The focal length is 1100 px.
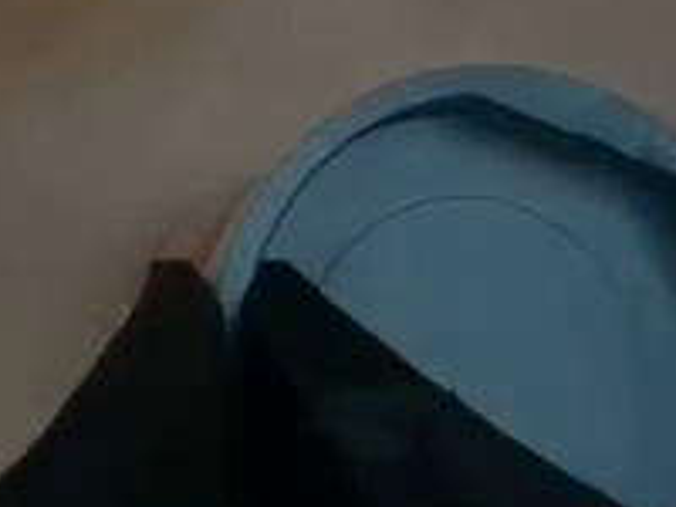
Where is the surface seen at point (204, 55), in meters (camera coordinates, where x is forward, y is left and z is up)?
(0.165, 0.021, 0.030)

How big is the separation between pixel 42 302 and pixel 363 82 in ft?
0.196

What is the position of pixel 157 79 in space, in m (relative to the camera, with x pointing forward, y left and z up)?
(0.163, 0.027, 0.026)

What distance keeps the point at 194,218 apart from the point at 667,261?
0.224ft

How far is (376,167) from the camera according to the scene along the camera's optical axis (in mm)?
118

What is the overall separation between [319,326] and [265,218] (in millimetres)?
20

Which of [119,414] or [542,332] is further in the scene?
[542,332]

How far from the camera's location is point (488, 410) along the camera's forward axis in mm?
118

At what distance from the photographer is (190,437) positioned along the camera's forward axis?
7.1cm

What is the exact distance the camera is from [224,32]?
0.166 meters

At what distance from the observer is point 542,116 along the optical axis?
0.380 ft

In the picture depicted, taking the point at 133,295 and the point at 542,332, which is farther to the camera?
the point at 133,295

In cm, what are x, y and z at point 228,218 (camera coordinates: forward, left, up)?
(16.5, 1.7, 0.5)

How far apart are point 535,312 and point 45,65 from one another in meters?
0.081

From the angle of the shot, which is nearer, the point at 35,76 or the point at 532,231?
the point at 532,231

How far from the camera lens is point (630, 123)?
4.66 inches

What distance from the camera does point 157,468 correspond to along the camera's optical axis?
0.217ft

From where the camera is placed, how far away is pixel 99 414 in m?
0.073

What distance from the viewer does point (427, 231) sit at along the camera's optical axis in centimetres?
11.9

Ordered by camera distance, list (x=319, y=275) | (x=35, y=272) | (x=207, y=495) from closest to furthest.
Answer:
(x=207, y=495), (x=319, y=275), (x=35, y=272)

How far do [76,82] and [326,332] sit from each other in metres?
0.085

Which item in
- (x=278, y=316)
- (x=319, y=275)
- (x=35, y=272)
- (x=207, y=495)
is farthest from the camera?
(x=35, y=272)

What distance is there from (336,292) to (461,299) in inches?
0.52
